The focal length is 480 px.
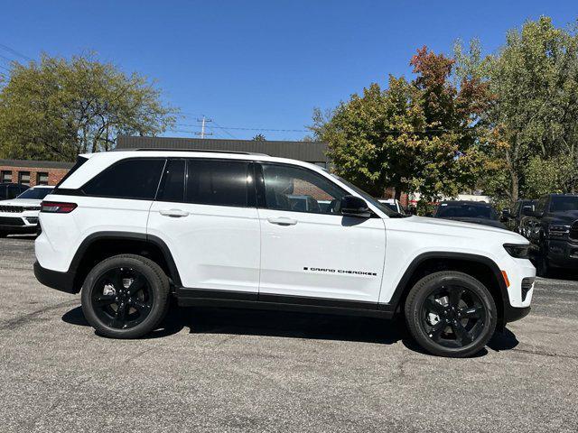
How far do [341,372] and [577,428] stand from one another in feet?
5.61

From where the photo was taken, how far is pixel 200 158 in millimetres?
4918

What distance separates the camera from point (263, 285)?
4.61 meters

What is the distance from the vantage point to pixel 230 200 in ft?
15.5

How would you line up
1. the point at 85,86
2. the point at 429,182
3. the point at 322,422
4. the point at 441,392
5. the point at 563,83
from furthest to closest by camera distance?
the point at 85,86 → the point at 563,83 → the point at 429,182 → the point at 441,392 → the point at 322,422

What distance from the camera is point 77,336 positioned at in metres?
4.87

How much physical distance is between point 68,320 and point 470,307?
14.2ft

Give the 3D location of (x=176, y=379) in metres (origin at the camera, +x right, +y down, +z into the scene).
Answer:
(-0.89, 1.29, 3.81)

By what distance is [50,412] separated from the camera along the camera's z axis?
10.3 feet

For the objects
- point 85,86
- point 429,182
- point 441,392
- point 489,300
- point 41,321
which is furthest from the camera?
point 85,86

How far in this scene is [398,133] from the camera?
73.4 ft

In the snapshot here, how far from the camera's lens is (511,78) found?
90.2 ft

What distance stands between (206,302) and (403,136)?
1818 cm

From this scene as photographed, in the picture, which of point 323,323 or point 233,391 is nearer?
point 233,391

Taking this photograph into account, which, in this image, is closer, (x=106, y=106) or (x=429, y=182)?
(x=429, y=182)

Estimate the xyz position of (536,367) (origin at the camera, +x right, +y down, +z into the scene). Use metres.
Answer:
(2.25, 1.37, 4.38)

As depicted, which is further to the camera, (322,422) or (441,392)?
(441,392)

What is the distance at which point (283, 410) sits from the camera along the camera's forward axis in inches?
130

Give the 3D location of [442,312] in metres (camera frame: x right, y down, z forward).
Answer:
(1.45, 0.91, 4.57)

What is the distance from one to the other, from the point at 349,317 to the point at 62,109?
4581 centimetres

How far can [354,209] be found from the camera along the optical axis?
448 centimetres

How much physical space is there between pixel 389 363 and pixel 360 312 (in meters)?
0.52

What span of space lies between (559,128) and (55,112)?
1627 inches
